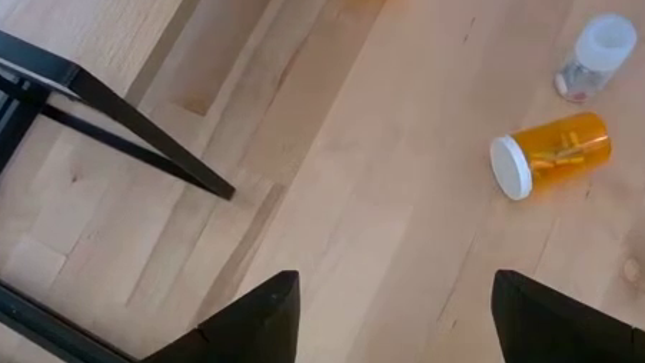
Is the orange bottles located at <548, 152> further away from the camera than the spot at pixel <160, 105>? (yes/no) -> no
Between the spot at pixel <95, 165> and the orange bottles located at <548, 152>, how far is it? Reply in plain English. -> Straight-line distance, the orange bottles located at <548, 152> to the spot at pixel <95, 165>: 348 mm.
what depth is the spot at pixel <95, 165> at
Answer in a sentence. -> The camera is separated from the spot at pixel <95, 165> by 392 mm.
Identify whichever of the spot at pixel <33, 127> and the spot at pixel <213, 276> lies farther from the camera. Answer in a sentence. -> Seen from the camera, of the spot at pixel <33, 127> and the spot at pixel <213, 276> the further one is the spot at pixel <33, 127>.
